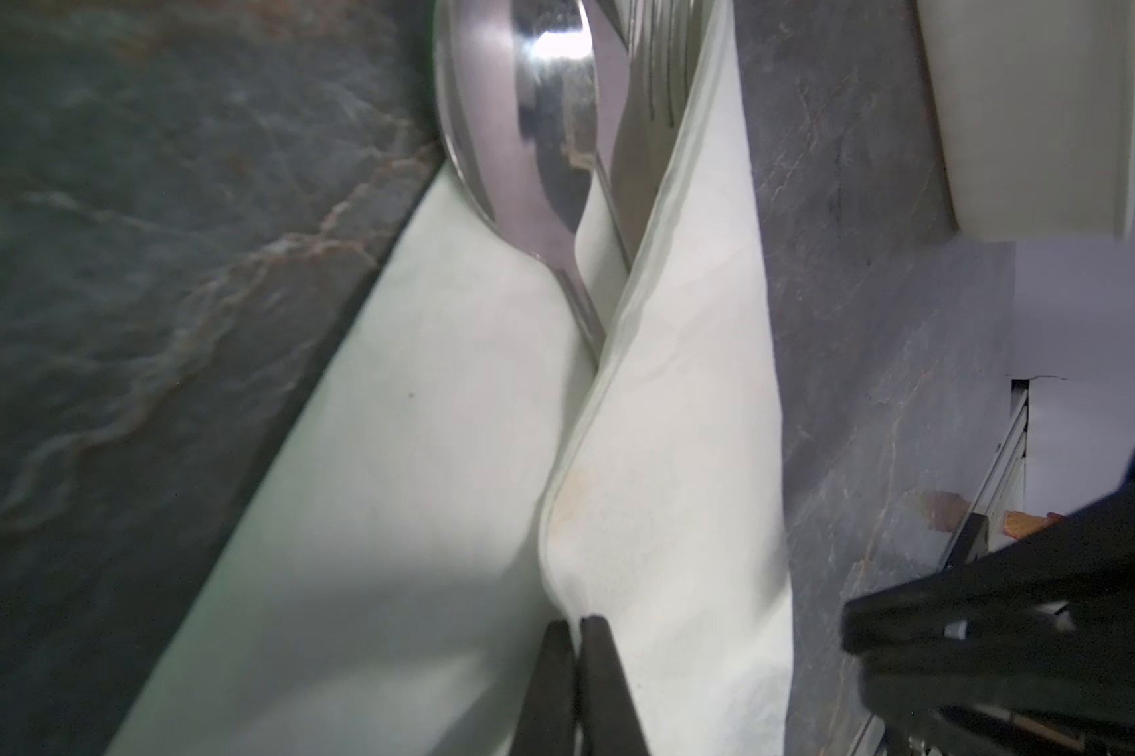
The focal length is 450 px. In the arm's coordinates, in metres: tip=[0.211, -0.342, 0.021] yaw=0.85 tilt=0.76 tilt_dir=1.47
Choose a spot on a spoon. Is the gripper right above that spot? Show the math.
Spoon: at (527, 104)
Going straight down, the gripper lands at: (542, 635)
Error right in the picture ≈ -0.010 m
Error up in the picture ≈ 0.099 m
Picture right, in the arm's axes = (cos(yaw), sin(yaw)) = (cos(0.85), sin(0.85)) = (0.660, 0.751)
Picture up, in the arm's axes = (-sin(yaw), cos(yaw)) = (-0.751, 0.660)
Move = error right × picture right + error up × picture up = -0.010 × (0.660, 0.751) + 0.099 × (-0.751, 0.660) = (-0.081, 0.058) m
New position = tip + move = (0.211, -0.342) + (-0.081, 0.058) = (0.130, -0.284) m
Distance to move = √((-0.081)² + 0.058²) = 0.100 m
Lined up (within 0.02 m)? 0.100 ≥ 0.02, so no
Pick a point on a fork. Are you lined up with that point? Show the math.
Fork: at (657, 74)
Going straight down, the gripper lands at: (542, 635)
Error right in the picture ≈ 0.023 m
Error up in the picture ≈ 0.116 m
Picture right, in the arm's axes = (cos(yaw), sin(yaw)) = (cos(0.85), sin(0.85)) = (0.660, 0.751)
Picture up, in the arm's axes = (-sin(yaw), cos(yaw)) = (-0.751, 0.660)
Move = error right × picture right + error up × picture up = 0.023 × (0.660, 0.751) + 0.116 × (-0.751, 0.660) = (-0.072, 0.094) m
New position = tip + move = (0.211, -0.342) + (-0.072, 0.094) = (0.139, -0.248) m
Distance to move = √((-0.072)² + 0.094²) = 0.118 m
Lined up (within 0.02 m)? 0.118 ≥ 0.02, so no
